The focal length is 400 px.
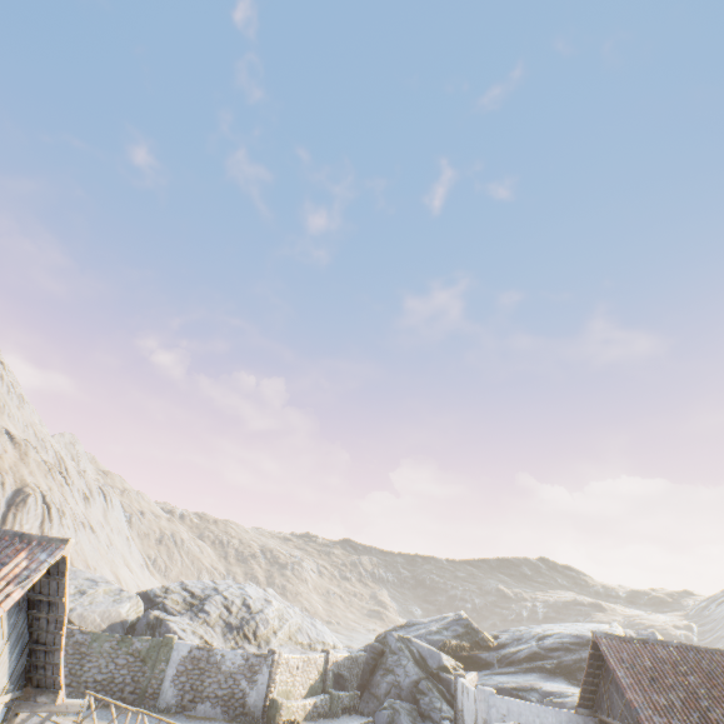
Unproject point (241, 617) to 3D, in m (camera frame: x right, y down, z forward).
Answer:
(-9.35, 19.66, 30.78)

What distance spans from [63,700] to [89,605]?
20.0 metres

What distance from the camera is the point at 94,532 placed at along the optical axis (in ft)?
194

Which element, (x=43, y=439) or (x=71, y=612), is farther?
(x=43, y=439)

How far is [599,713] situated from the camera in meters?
17.4

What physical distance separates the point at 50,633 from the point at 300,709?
20.1 metres

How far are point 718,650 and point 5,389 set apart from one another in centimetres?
9643

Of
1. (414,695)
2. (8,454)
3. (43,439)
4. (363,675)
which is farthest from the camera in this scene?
(43,439)

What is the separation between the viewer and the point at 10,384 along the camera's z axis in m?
73.2

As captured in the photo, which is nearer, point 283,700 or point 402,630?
point 283,700

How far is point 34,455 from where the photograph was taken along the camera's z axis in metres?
57.5

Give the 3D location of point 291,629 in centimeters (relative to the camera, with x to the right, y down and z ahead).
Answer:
(-602, 2259, 3384)

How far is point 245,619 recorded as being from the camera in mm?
30586

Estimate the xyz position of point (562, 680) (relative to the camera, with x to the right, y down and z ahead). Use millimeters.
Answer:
(13634, 21857, 28054)

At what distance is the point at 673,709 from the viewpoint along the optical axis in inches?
567

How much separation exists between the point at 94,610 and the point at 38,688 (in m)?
19.7

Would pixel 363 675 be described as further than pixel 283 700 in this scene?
Yes

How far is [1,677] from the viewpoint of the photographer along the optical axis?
813 centimetres

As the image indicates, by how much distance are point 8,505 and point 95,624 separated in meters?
32.0

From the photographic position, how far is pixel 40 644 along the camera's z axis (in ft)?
28.8

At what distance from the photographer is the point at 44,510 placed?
47.4 metres

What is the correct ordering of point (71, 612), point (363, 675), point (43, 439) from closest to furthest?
point (71, 612), point (363, 675), point (43, 439)

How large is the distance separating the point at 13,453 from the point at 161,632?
46.9 m
